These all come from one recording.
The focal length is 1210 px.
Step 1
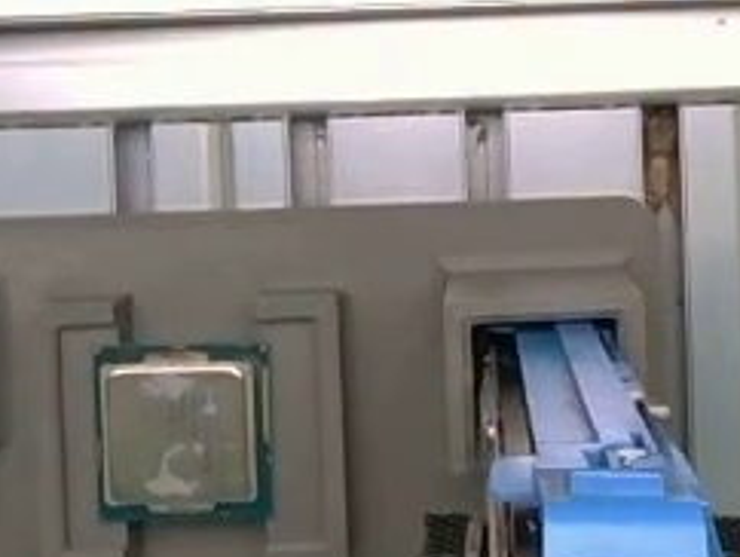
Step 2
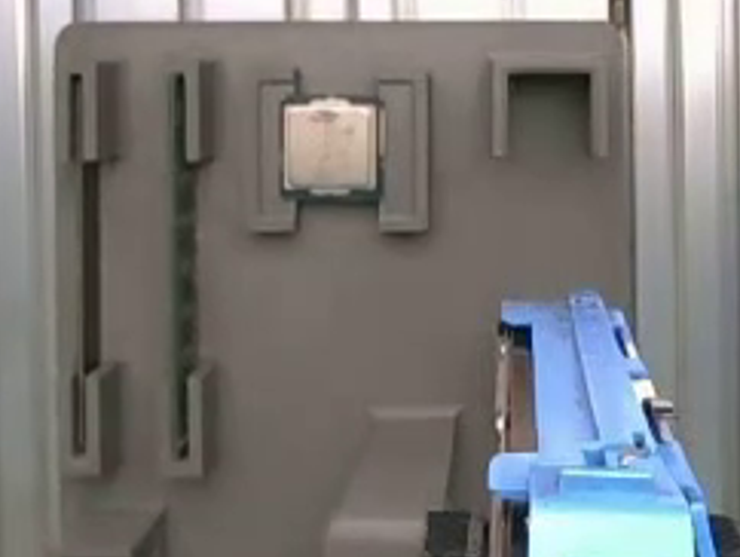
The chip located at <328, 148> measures 3.4 cm across.
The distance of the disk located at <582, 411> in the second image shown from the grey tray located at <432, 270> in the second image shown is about 26.6 cm.
